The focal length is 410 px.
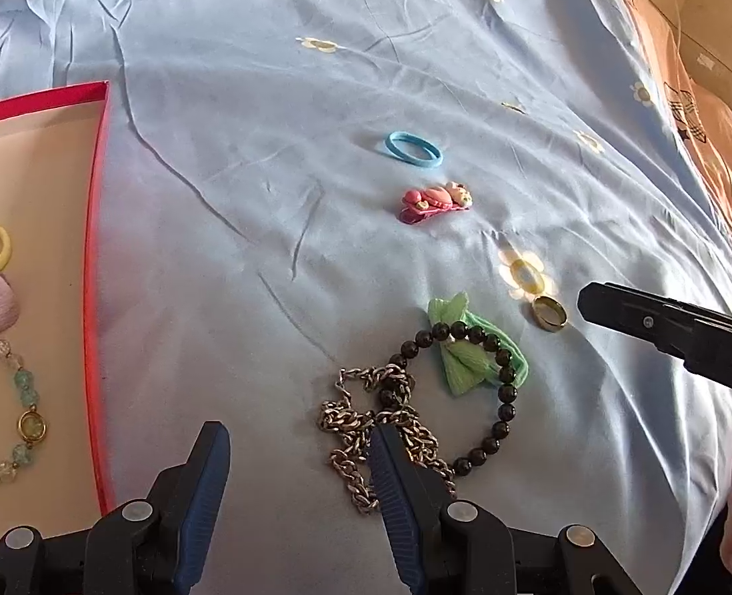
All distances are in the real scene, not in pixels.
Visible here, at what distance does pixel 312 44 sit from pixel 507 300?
0.316 metres

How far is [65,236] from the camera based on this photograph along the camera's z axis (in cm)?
15.7

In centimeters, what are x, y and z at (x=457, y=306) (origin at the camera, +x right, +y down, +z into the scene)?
(4.0, 0.4, 17.7)

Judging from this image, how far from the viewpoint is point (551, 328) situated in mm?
209

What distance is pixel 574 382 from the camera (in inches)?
7.24

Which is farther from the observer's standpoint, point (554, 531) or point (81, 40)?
point (81, 40)

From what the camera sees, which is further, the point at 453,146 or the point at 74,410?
the point at 453,146

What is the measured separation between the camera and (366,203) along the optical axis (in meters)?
0.236

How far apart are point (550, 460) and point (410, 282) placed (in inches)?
4.20

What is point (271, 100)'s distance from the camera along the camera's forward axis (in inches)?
10.86

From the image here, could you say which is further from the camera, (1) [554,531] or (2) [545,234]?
(2) [545,234]

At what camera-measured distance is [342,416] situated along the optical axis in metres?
0.148

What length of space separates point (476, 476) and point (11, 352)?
195 millimetres

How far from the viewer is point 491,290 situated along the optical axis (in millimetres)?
216

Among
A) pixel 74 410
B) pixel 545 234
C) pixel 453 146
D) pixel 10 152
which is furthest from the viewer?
pixel 453 146

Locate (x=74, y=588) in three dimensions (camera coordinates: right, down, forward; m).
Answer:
(-0.055, 0.057, 0.050)

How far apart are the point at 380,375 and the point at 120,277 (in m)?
0.122

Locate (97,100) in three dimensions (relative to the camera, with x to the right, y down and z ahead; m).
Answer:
(-0.168, -0.136, 0.205)

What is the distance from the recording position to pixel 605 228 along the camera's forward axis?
30.5cm

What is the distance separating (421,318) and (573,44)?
0.676m

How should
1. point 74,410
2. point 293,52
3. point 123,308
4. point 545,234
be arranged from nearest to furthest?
point 74,410 < point 123,308 < point 545,234 < point 293,52

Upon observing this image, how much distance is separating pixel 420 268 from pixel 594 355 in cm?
10.9

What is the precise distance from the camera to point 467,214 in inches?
10.07
